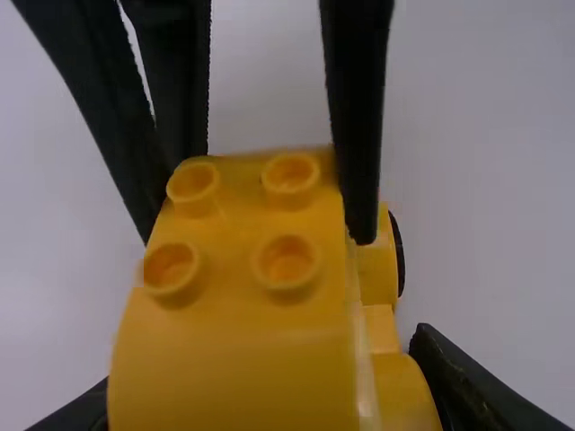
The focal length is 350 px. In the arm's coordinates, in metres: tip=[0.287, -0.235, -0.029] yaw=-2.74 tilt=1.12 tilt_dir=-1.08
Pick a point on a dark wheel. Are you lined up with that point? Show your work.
Dark wheel: at (399, 253)
Spot straight below the gripper: (297, 346)
Offset right in the image ≈ 0.031 m
Offset up in the image ≈ 0.021 m
Image right, in the arm's axes = (cos(yaw), sin(yaw)) = (cos(-2.74), sin(-2.74)) = (-0.920, -0.391)
Image up, in the arm's axes = (-sin(yaw), cos(yaw)) = (0.391, -0.920)
Move = offset right × image right + offset up × image up = 0.031 × (-0.920, -0.391) + 0.021 × (0.391, -0.920) = (-0.020, -0.031) m
New position = tip + move = (0.287, -0.235) + (-0.020, -0.031) = (0.267, -0.266) m
Distance to move = √((-0.020)² + (-0.031)²) = 0.037 m
Lined up (within 0.02 m)? 0.037 ≥ 0.02, so no
